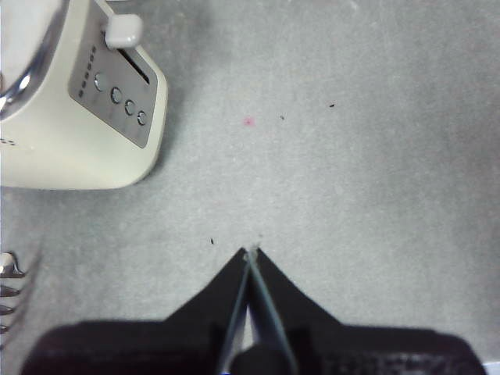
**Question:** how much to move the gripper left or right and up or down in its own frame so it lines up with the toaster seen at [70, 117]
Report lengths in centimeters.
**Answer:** left: 13.4, up: 2.6

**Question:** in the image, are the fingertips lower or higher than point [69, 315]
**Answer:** higher

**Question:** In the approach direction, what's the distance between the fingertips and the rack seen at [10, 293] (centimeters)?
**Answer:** 19.3

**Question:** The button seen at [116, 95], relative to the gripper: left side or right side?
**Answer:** left

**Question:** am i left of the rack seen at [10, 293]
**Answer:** no

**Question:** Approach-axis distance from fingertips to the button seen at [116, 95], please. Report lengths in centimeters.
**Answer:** 18.8

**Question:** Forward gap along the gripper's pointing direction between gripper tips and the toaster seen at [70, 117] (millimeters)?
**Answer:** 142

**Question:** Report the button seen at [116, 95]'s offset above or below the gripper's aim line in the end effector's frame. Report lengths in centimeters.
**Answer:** up: 3.6

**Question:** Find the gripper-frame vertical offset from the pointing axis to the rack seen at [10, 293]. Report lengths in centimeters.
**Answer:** down: 16.9

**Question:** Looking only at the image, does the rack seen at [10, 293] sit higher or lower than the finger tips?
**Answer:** lower

